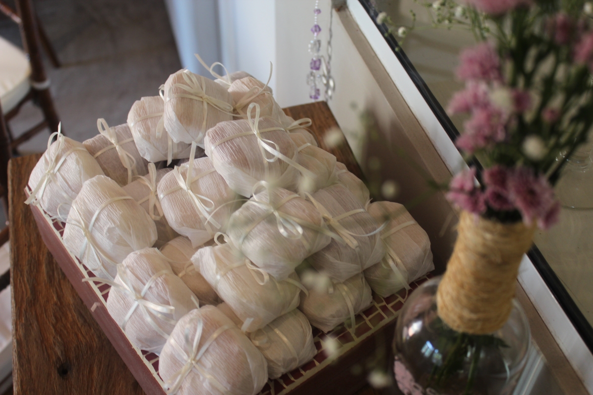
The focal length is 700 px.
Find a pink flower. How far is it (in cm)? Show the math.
Location: (533, 196)
Opposite edges: (515, 169), (551, 224)
Apparent span = sqrt((551 - 515)**2 + (224 - 169)**2) = 66 px
Real span ~ 2.8 cm
Distance from the camera = focal length * real span / apparent span = 700 * 2.8 / 66 = 29.7 cm
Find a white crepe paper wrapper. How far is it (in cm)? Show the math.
Location: (247, 286)
Opposite edges: (196, 253), (288, 311)
Apparent span = sqrt((288 - 196)**2 + (311 - 253)**2) = 109 px
Real span ~ 7.0 cm
Distance from the camera = focal length * real span / apparent span = 700 * 7.0 / 109 = 45.0 cm
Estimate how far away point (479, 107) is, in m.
0.300
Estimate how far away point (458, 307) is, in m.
0.370
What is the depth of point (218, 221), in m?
0.493
